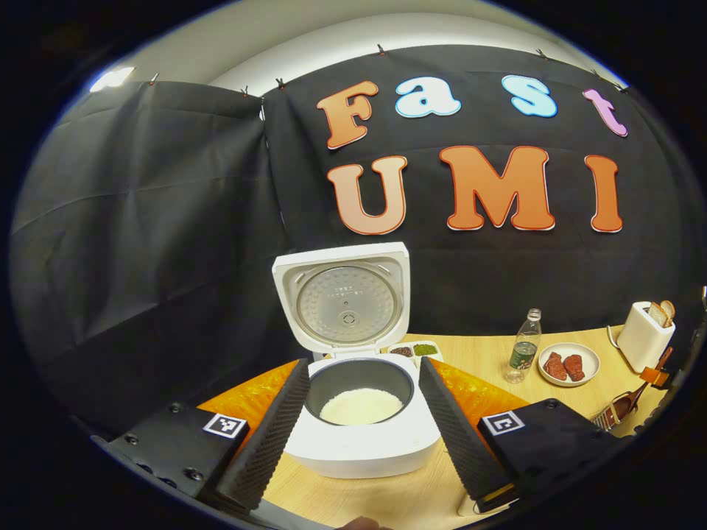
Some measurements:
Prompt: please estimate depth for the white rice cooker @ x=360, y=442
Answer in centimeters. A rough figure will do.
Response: Roughly 23 centimeters from the viewpoint.

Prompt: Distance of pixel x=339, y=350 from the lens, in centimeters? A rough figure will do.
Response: Approximately 48 centimeters.

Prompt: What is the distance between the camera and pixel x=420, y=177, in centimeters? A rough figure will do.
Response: It's 68 centimeters away.

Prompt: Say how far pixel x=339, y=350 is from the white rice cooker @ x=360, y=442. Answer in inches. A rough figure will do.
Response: I get 10 inches.

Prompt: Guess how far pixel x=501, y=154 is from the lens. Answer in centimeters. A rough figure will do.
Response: That's 50 centimeters.

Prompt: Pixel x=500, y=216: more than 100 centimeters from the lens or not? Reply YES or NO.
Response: NO

